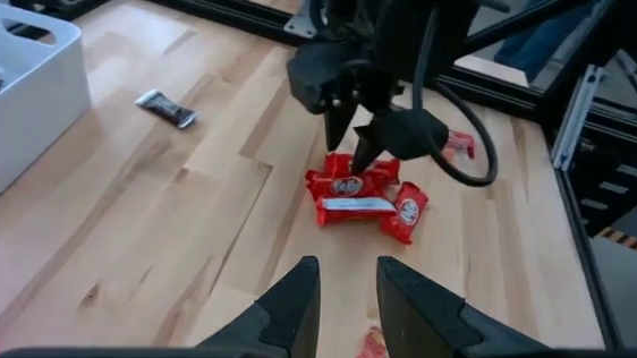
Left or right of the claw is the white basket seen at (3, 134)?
left
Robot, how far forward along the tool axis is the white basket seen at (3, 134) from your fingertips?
209 mm
